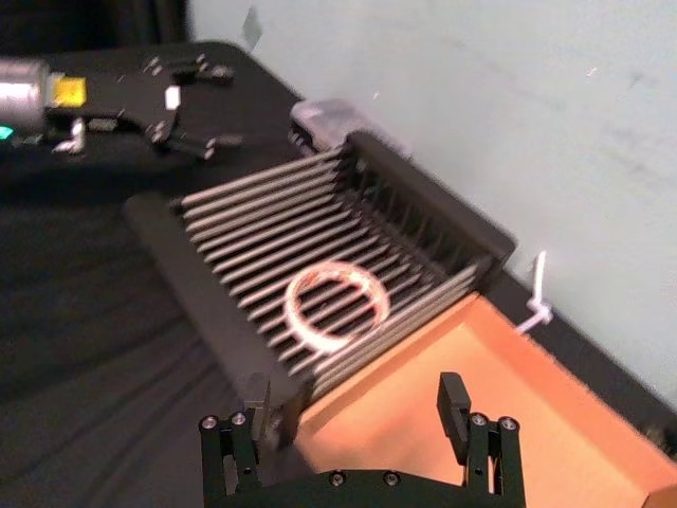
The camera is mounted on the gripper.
Which sits further from the lens, point <54, 355> or point <514, 428>? Answer in a sentence. Measured from the camera, the farther of point <514, 428> and point <54, 355> is point <54, 355>.
What's the camera depth reading for point <57, 411>? Answer in a sentence. In camera coordinates, point <57, 411> has a depth of 29.9 centimetres.
Find the distance between point <418, 256> and the camera. Answer in a sentence. By my estimate, point <418, 256> is 43.7 centimetres from the camera.
Looking at this photo, what's the depth of point <451, 135>? Answer in a sentence. The distance from the camera to point <451, 135> is 47.8 centimetres.
Work out whether point <358, 380> or point <657, 388> is the more distant one. Answer in a sentence. Between point <657, 388> and point <358, 380>, the one that lies farther from the camera is point <657, 388>.
Report the point-to-point distance between point <54, 355> and point <514, 428>. Answer in a sentence. The real-world distance between point <54, 355> and point <514, 428> is approximately 34.1 centimetres.
Estimate the distance that separates point <57, 411> and point <418, 256>. Answer in a sentence. A straight line from point <57, 411> to point <418, 256> would be 33.7 centimetres long.
Quick check: how far is point <657, 388> from point <358, 380>? Answer in a sentence. The vector from point <657, 388> to point <358, 380> has a length of 29.6 centimetres.
